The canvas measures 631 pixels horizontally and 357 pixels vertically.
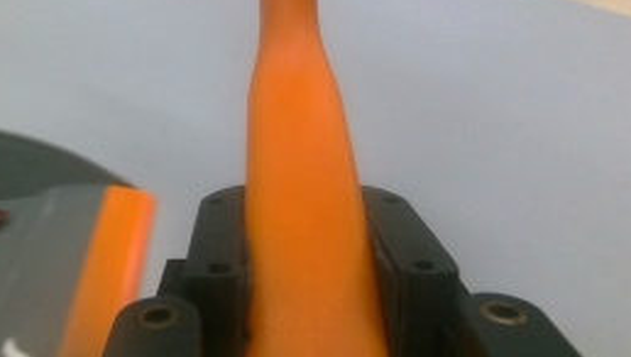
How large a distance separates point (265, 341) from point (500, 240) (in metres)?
0.131

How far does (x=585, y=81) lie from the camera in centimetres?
27.0

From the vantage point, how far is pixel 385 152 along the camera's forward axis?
21.4 centimetres

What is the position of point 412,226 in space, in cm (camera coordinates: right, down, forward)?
(1.6, 0.8, 9.4)

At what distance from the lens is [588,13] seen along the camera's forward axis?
32.2 centimetres

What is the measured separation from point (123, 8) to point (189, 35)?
0.044 meters

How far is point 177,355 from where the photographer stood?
6.2 centimetres

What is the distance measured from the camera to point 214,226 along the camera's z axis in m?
0.093

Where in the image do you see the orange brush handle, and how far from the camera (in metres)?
(311, 226), 0.094 metres

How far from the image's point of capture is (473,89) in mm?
254

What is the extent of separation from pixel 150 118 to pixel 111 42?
0.062 meters

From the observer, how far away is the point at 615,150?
235 mm

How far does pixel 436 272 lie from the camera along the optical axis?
78 millimetres

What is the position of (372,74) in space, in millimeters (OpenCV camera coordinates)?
(26, -48, 252)

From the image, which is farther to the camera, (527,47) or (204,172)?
(527,47)

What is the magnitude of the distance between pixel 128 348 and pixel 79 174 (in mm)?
136

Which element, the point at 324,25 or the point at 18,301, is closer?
the point at 18,301

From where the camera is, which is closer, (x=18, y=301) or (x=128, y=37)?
(x=18, y=301)
